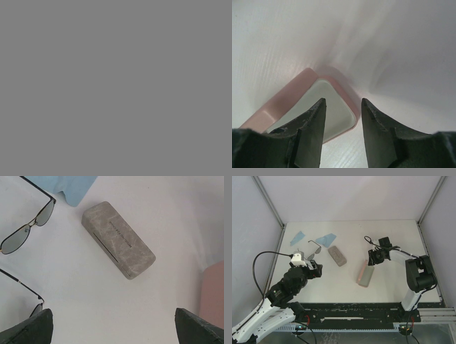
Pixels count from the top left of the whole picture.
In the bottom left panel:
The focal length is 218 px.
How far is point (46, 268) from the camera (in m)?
0.387
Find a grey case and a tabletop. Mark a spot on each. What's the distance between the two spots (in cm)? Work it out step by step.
Grey case: at (118, 239), depth ≈ 41.3 cm
Tabletop: at (103, 317), depth ≈ 38.6 cm
Gap across the image ≈ 14.7 cm
Depth gap = 41.3 - 38.6 = 2.7 cm
Straight-line distance = sqrt(gap across the image^2 + depth gap^2) = sqrt(14.7^2 + 2.7^2) = 14.9 cm
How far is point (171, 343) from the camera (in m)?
0.406
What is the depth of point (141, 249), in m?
0.420
